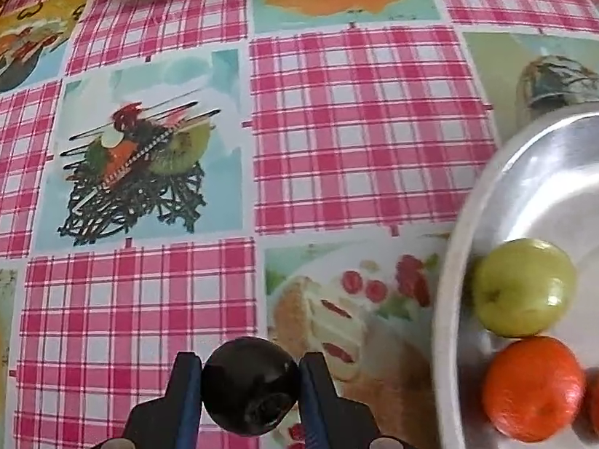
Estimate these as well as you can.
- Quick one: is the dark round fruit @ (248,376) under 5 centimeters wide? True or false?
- True
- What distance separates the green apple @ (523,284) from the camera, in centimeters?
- Maybe 13.3 centimeters.
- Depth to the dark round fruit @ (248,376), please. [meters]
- Depth: 0.109 meters.
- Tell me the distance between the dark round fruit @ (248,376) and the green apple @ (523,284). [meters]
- Somewhere around 0.100 meters.
